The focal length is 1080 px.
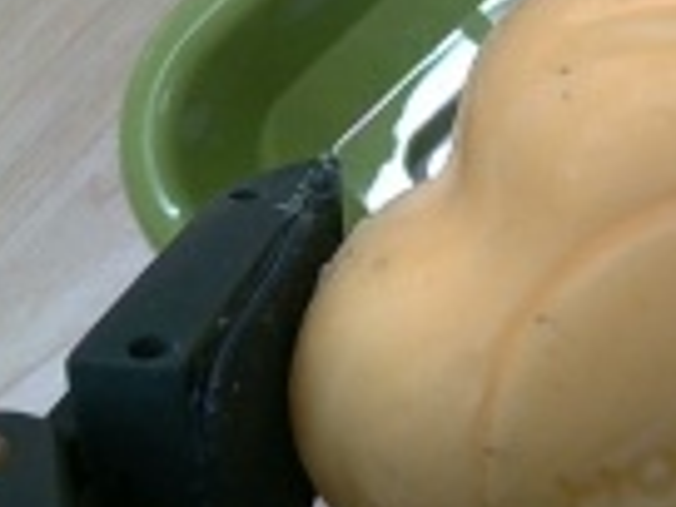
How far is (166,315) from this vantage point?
3.01 inches

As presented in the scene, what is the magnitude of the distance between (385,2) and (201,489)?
82 mm

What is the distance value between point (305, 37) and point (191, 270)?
0.060 meters

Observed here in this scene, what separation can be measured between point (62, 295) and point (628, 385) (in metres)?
0.120

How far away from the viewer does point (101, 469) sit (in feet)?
0.245

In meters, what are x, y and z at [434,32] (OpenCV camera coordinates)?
(0.013, -0.029, 0.143)

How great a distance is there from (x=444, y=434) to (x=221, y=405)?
15 mm

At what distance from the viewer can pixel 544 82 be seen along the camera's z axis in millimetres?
69

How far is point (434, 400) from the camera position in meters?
0.070

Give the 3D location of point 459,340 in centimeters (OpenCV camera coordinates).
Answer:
(0.8, 0.6, 7.0)

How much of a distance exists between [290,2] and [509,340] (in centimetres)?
7.2

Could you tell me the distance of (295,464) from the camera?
87 mm

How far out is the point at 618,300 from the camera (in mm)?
65

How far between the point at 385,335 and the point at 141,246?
0.100 meters

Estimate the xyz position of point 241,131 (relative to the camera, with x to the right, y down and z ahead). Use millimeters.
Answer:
(-11, -15, 139)

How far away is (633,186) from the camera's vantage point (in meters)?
0.064

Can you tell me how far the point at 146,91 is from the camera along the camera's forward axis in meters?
0.128

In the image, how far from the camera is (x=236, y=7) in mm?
126
